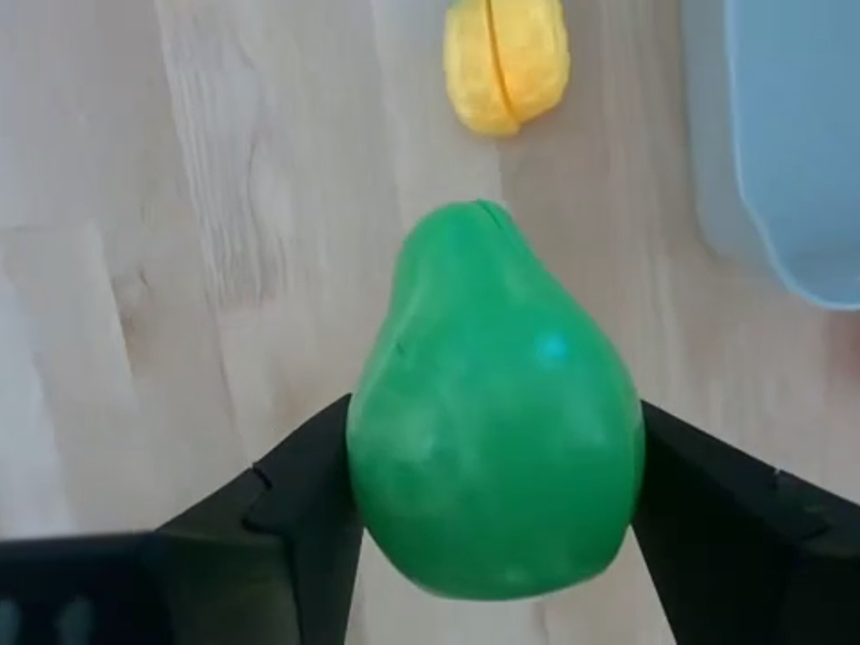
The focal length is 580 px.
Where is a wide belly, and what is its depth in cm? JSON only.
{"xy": [590, 464], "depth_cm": 7.6}
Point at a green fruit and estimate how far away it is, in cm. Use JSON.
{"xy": [493, 430], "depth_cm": 7.5}
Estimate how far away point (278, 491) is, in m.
0.070
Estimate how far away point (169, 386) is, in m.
0.280
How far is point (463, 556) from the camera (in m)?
0.075
